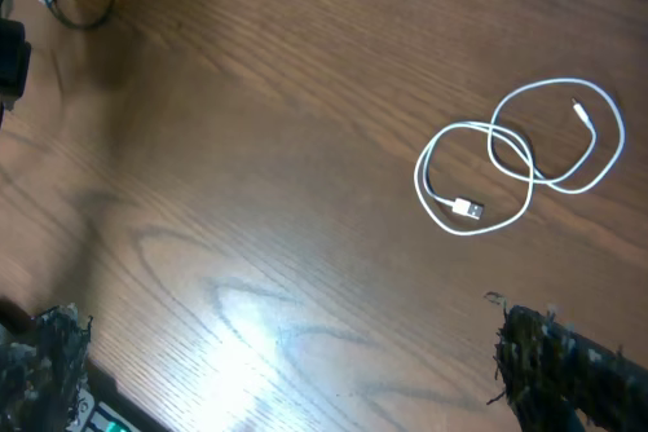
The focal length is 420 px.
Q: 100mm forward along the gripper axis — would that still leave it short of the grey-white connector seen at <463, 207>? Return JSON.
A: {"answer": true}
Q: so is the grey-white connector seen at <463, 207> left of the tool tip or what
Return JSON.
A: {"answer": false}
